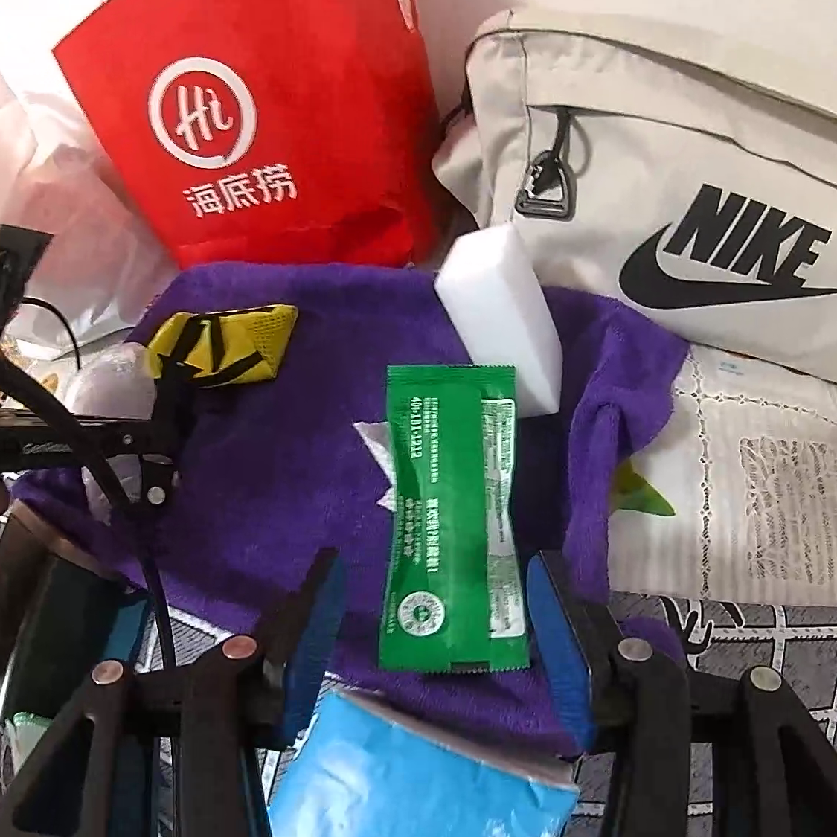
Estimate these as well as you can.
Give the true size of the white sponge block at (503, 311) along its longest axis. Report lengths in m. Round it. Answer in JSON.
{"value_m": 0.09}
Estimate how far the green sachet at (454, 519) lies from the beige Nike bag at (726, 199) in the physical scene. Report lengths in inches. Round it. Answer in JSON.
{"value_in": 8}
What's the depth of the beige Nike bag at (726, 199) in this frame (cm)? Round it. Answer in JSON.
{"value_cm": 17}
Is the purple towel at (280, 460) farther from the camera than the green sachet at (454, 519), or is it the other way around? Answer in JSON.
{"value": "purple towel"}
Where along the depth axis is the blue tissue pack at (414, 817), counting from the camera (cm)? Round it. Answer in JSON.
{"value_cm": 10}
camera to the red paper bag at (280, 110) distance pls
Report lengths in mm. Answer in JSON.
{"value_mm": 201}
